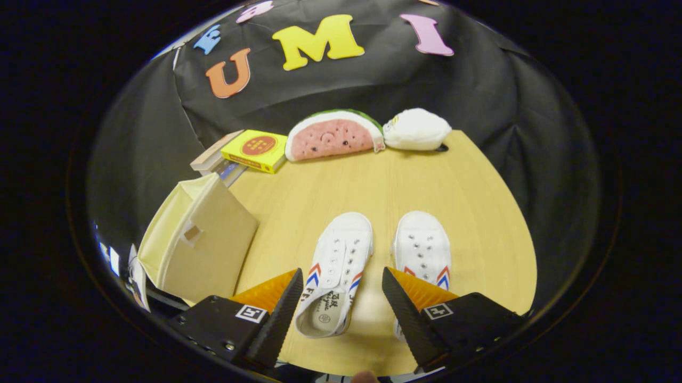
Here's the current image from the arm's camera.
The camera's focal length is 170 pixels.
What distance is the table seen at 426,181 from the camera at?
35.9cm.
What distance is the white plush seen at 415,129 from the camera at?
38.8cm.
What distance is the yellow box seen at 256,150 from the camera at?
51.5cm.
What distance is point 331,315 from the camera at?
15.1cm.
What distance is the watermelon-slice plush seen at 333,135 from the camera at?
44.6cm.
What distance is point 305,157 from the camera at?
50.5cm.
